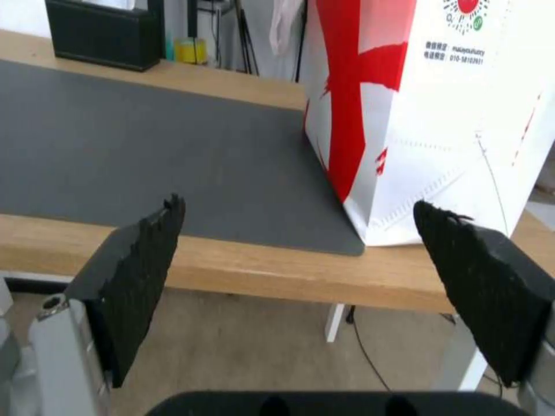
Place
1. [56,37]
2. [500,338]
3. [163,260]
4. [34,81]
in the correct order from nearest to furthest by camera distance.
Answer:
[500,338] → [163,260] → [34,81] → [56,37]

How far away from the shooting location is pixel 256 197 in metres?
0.352

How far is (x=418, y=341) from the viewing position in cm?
133.1

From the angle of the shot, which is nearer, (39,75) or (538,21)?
(538,21)

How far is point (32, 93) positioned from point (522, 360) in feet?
2.151

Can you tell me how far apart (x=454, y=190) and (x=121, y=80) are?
2.064ft

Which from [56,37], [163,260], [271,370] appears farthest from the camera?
[271,370]

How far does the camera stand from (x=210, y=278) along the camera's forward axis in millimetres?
261

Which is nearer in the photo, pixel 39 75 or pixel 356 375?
pixel 39 75

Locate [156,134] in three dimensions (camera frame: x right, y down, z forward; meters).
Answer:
(-0.191, -0.083, 0.430)

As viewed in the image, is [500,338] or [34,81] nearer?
[500,338]

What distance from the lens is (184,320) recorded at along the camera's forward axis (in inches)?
46.88

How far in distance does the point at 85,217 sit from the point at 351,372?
44.60 inches

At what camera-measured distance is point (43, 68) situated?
55.9 cm

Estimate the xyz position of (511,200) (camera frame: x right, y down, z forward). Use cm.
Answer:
(25.7, -0.4, 30.9)

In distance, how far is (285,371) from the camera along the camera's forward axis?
1117mm

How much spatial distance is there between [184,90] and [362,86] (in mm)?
447

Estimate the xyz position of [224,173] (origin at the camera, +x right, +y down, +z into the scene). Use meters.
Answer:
(-0.077, -0.033, 0.381)

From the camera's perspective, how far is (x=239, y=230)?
301 mm

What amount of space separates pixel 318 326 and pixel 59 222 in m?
1.183

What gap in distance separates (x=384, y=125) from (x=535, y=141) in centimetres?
16.3

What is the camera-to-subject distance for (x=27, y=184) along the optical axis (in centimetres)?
30.1

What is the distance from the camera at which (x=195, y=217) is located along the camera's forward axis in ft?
1.001
